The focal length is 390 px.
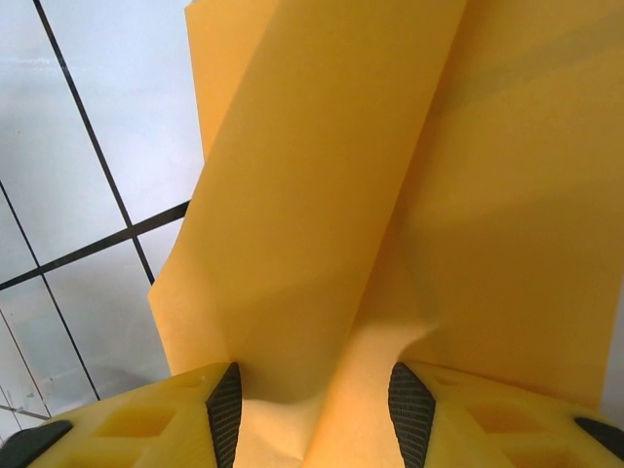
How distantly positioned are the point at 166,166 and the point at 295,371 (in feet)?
0.232

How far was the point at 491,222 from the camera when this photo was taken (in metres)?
0.070

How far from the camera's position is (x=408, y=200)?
77 millimetres

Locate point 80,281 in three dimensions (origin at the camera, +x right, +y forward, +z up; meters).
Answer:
(-0.106, 0.175, -0.020)

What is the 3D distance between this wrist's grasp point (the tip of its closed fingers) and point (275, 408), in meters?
0.019

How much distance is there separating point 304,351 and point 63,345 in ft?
0.603

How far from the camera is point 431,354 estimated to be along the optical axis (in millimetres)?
85

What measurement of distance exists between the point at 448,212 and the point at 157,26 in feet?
0.289

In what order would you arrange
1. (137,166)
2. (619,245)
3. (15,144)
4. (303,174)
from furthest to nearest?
(15,144), (137,166), (303,174), (619,245)

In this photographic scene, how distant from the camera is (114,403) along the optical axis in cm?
7.0

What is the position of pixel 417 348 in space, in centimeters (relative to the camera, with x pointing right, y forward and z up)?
(2.4, 8.6, -2.5)

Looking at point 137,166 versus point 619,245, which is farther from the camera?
point 137,166

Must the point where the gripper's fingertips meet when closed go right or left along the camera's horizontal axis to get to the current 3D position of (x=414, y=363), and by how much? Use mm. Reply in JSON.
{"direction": "right", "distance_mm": 21}

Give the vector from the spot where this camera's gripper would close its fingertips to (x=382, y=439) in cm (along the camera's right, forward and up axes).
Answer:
(1.6, 0.5, -1.7)

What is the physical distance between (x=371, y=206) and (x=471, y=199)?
19 millimetres

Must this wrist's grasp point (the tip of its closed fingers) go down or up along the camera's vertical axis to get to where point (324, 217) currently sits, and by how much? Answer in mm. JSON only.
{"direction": "up", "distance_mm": 39}

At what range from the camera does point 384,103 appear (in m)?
0.071

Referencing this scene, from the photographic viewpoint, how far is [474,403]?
0.069 m

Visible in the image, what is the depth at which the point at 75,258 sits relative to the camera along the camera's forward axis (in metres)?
0.170

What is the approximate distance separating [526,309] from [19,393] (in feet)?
1.221

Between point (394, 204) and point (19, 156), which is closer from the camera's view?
point (394, 204)

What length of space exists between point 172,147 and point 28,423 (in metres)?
0.331

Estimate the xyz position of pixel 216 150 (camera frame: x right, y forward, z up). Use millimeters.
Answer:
(-24, 96, 22)

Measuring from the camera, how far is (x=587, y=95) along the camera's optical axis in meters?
0.057

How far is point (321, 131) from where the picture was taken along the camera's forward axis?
7.9 centimetres

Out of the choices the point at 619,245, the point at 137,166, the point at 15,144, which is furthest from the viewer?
the point at 15,144

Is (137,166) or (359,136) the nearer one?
(359,136)
